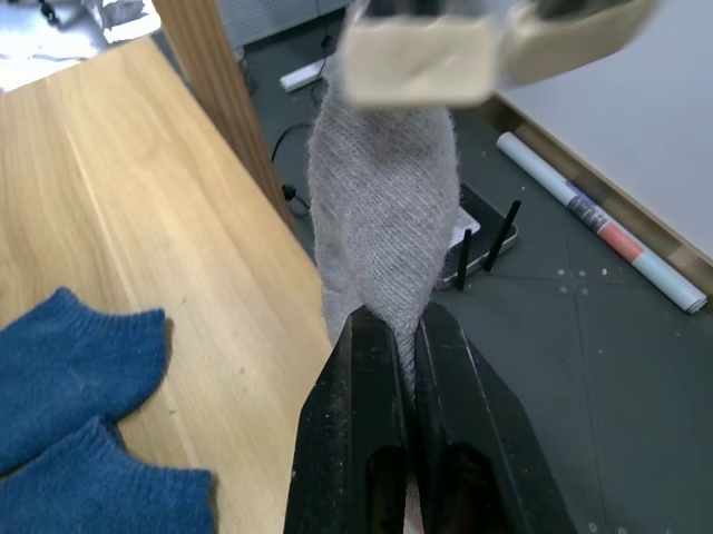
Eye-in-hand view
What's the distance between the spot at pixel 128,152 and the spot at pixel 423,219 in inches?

13.4 inches

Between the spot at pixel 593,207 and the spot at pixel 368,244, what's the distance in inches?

41.9 inches

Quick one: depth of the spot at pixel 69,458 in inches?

7.9 inches

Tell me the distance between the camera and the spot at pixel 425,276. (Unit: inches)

3.2 inches

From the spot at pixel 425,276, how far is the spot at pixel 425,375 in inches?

0.8 inches

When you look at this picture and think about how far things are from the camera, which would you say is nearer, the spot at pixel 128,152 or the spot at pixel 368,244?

the spot at pixel 368,244

